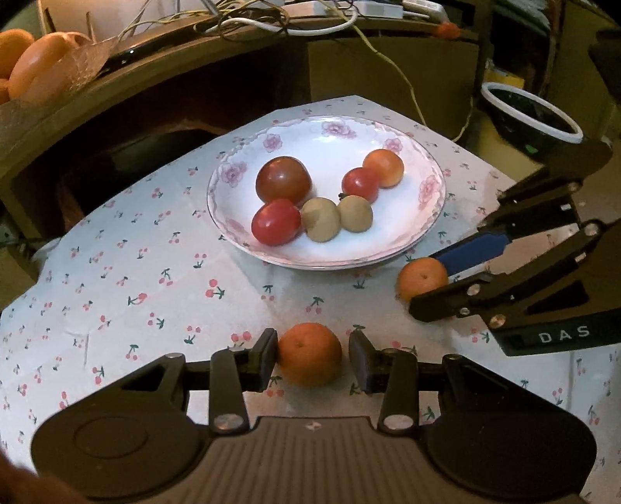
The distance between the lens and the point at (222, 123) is 0.34 metres.
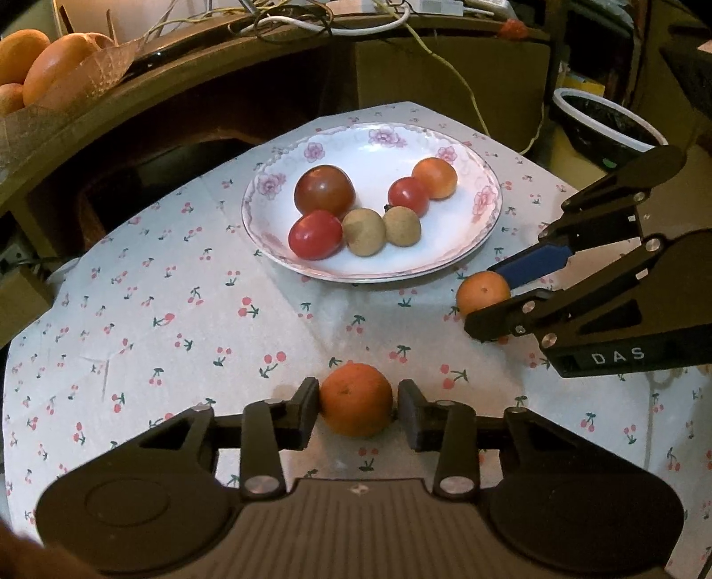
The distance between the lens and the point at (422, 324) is 0.19 metres.
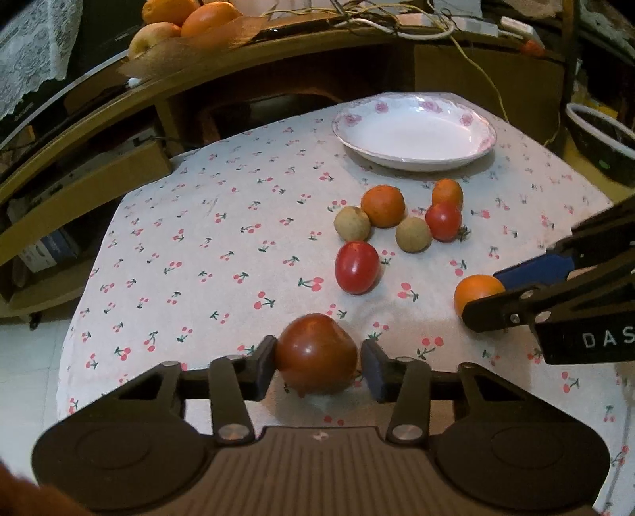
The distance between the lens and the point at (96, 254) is 0.50 metres.
